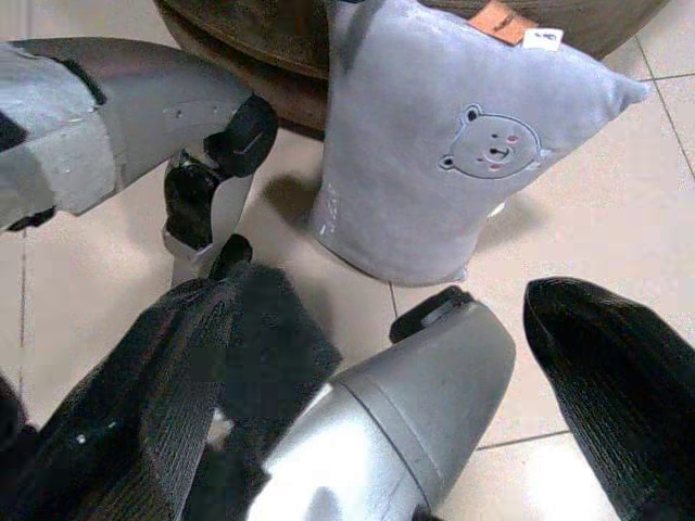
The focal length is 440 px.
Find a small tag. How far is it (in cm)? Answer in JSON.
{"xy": [536, 38], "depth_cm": 36.0}
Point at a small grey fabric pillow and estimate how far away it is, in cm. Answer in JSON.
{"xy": [450, 118], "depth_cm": 39.0}
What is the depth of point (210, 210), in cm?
49.0
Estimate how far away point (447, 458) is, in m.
0.197
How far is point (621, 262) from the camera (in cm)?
70.5
